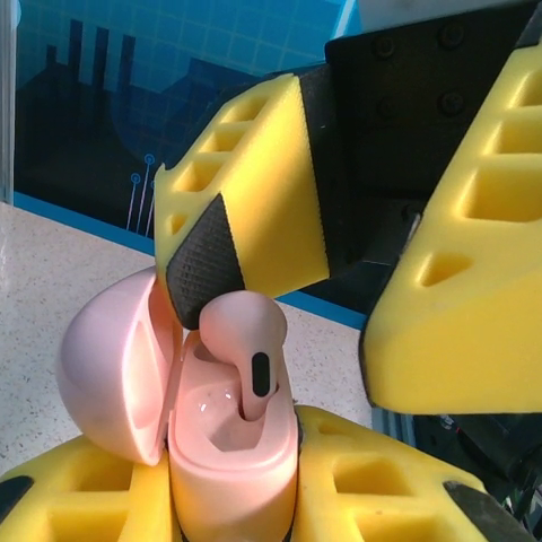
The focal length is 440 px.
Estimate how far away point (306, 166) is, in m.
0.115
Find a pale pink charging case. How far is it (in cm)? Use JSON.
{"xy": [136, 386], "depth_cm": 6.4}
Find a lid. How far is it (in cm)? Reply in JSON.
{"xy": [123, 341], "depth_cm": 6.4}
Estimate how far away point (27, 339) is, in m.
0.482
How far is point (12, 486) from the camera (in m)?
0.060
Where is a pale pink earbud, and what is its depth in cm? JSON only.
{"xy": [244, 326], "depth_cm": 7.3}
